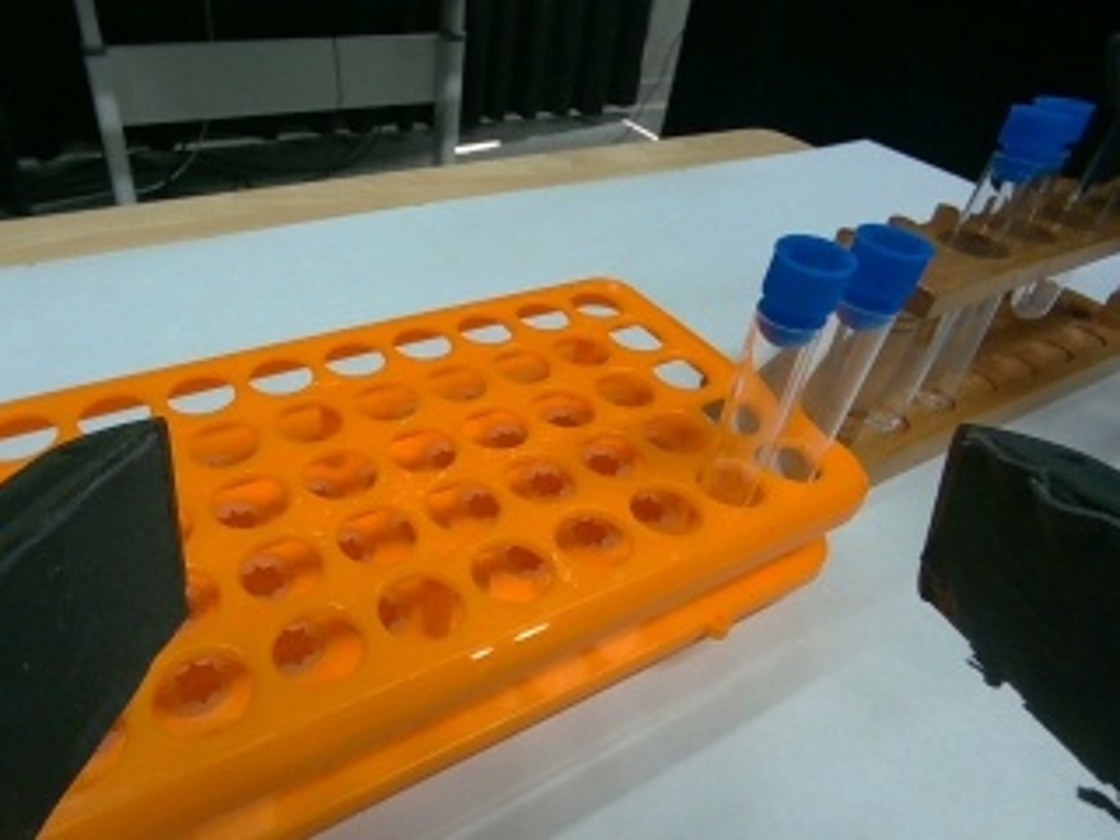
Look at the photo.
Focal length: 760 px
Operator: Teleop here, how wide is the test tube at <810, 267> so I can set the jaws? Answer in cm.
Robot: 1.5 cm
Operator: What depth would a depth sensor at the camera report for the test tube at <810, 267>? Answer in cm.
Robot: 15.8 cm
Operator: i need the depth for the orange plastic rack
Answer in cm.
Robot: 17.2 cm
